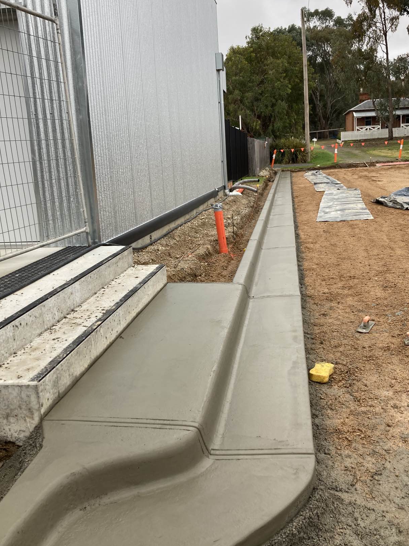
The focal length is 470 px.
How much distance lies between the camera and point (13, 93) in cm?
461

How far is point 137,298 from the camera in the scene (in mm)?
4078

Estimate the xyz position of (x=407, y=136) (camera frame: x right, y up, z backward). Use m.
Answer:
(21.65, 14.53, -49.04)

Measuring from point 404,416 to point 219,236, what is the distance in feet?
15.3

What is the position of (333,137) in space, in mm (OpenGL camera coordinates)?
(18860, 19828, -67630)

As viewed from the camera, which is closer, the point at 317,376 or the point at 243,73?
the point at 317,376

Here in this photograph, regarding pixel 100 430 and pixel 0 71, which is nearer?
pixel 100 430

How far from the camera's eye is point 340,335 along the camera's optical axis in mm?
4180

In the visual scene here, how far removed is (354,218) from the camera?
9.94 metres

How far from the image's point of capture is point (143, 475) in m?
2.29

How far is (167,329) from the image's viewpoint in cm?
376

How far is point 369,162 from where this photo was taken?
2705cm

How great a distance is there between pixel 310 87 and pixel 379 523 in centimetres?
5342

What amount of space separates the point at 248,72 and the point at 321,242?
39664 mm

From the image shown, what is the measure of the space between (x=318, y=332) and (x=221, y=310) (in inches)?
36.5

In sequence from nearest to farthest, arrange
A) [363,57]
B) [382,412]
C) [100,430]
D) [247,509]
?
[247,509] → [100,430] → [382,412] → [363,57]

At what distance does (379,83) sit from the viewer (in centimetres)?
4348

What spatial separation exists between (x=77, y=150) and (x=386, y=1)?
151ft

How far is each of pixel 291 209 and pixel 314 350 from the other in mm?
8520

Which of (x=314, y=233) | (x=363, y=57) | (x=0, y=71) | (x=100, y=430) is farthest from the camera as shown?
(x=363, y=57)

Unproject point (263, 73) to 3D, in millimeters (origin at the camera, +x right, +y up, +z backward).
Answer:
(5656, 19223, -44542)

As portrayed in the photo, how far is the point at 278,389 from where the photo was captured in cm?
310

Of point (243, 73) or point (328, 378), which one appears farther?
point (243, 73)
